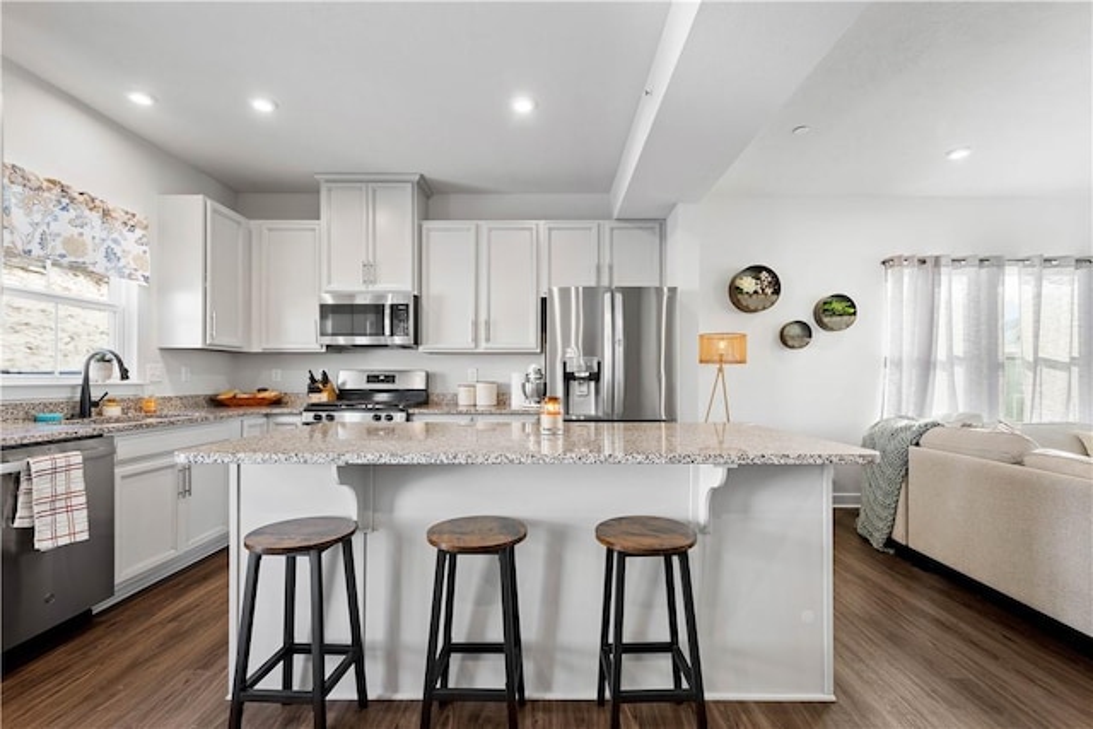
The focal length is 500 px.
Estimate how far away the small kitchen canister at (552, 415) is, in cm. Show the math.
Edge pixels: (551, 395), (551, 434)
True span ≈ 15.1 cm
Span in pixels = 434 − 395 = 39 px
Depth = focal length × true span / span in pixels = 500 × 15.1 / 39 = 193.6 cm
